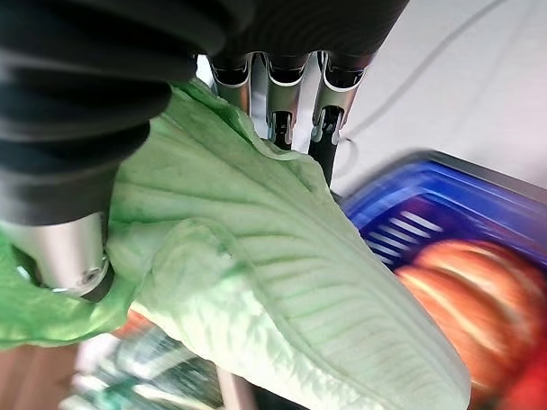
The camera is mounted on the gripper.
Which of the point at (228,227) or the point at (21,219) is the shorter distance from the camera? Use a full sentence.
Checking the point at (228,227) against the point at (21,219), the one with less depth is the point at (21,219).
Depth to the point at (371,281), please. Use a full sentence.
The distance from the camera to the point at (371,281) is 13.8 centimetres.
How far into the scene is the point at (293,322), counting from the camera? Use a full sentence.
From where the picture was taken, the point at (293,322) is about 12.0 centimetres away.
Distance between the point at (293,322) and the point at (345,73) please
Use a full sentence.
The 3D distance between the point at (293,322) and the point at (345,73) comes to 10.2 centimetres.
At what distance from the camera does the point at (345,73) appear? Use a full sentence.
The picture puts the point at (345,73) at a depth of 11.4 centimetres.
